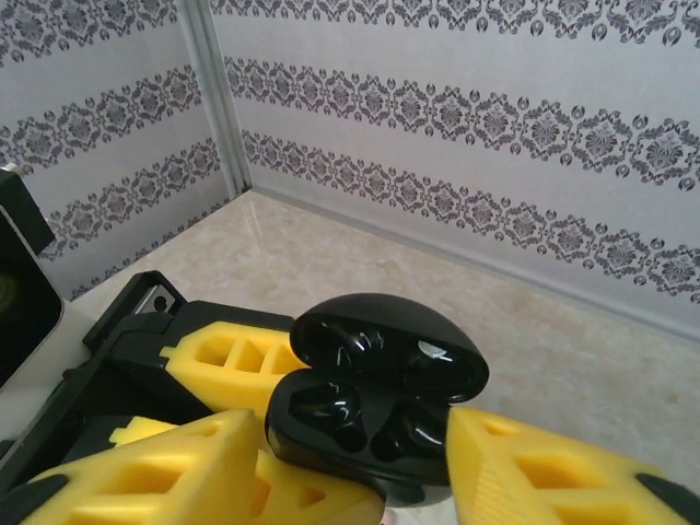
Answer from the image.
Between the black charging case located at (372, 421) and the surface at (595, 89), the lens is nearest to the black charging case located at (372, 421).
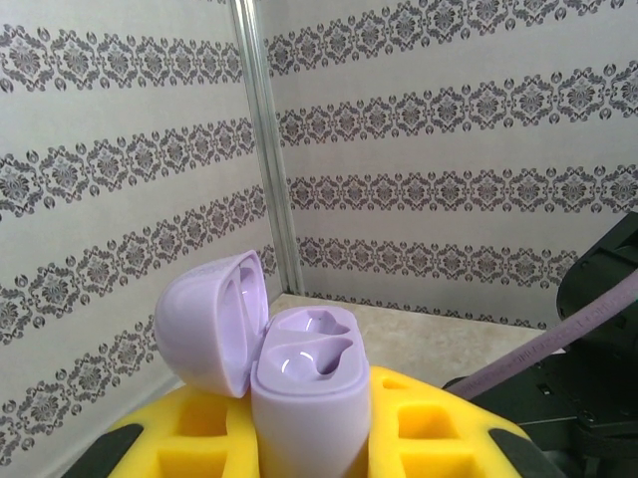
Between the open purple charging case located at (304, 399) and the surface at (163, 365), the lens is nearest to the open purple charging case located at (304, 399).
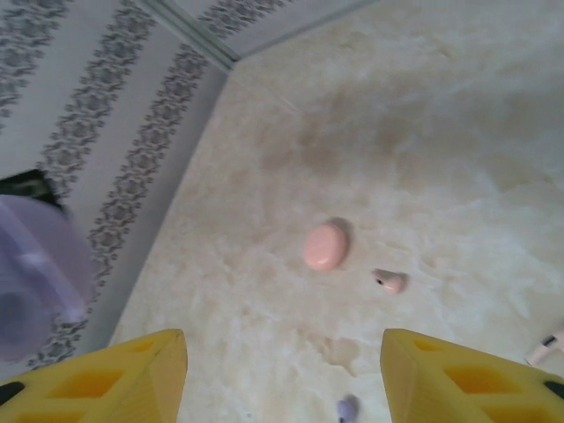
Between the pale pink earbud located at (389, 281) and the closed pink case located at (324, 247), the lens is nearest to the pale pink earbud.
